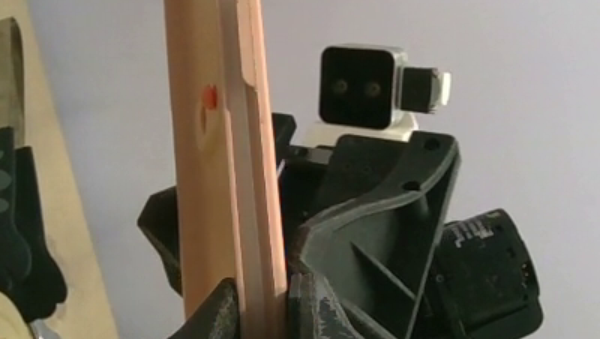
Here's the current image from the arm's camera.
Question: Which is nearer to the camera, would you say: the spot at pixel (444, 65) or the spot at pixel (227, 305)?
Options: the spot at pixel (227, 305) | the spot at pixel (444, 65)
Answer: the spot at pixel (227, 305)

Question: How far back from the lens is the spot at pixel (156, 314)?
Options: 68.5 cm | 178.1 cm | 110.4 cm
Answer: 68.5 cm

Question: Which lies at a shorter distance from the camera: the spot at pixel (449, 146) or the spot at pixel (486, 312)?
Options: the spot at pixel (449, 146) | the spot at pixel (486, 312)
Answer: the spot at pixel (449, 146)

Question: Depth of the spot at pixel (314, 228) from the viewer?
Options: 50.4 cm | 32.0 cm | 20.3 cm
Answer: 20.3 cm

